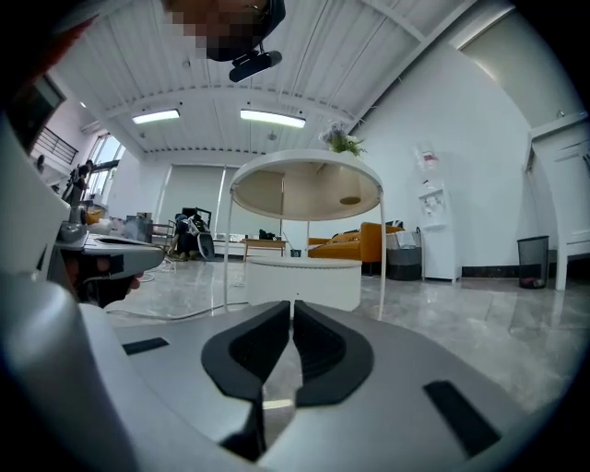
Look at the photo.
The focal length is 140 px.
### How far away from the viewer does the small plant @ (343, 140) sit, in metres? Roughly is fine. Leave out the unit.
0.54

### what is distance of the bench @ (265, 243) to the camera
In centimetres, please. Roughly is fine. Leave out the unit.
260

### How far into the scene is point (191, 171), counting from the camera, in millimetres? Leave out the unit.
3208

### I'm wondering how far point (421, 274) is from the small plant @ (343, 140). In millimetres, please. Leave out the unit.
1238

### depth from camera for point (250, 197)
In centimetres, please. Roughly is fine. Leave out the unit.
52

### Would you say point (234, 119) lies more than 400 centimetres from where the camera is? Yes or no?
No

